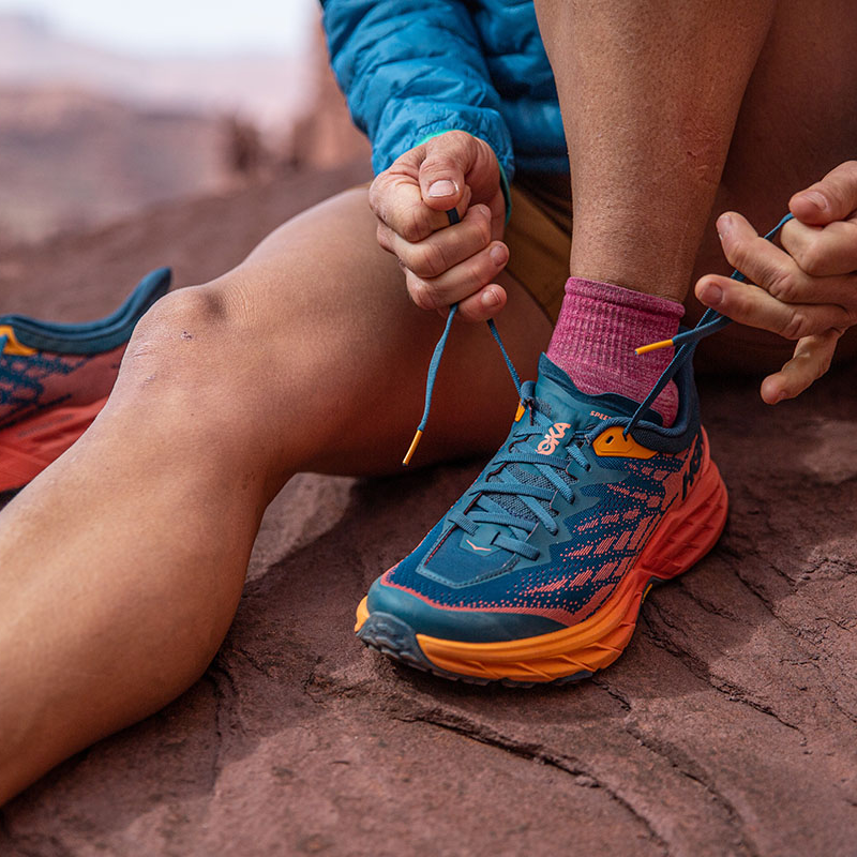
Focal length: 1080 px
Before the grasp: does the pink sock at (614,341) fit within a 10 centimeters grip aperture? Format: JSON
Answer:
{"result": true}
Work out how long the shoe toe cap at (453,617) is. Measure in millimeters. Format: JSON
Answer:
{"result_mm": 100}
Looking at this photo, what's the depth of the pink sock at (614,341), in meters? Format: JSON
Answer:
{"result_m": 0.622}
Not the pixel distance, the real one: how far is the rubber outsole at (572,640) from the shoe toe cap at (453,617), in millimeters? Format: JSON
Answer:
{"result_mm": 72}
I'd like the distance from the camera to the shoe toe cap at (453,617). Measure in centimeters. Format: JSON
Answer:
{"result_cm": 56.0}
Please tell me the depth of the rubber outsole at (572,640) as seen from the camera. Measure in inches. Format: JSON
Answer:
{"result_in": 23.0}
